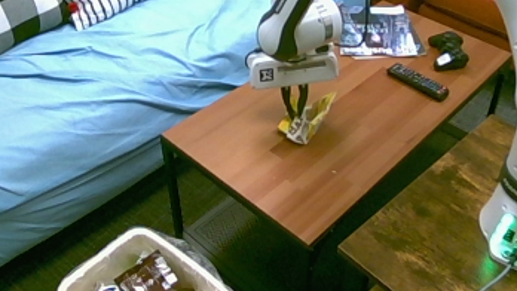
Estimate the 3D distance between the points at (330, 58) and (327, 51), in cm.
2.5
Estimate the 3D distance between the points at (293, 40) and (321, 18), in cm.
8.6
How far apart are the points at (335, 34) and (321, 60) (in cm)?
14.2
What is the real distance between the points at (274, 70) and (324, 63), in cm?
11.4
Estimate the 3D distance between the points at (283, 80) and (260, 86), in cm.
5.1
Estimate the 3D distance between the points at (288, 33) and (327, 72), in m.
0.260
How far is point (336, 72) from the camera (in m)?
1.319
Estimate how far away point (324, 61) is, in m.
1.308
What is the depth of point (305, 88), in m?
1.337
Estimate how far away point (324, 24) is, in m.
1.144
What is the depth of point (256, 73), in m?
1.292
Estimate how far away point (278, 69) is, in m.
1.299
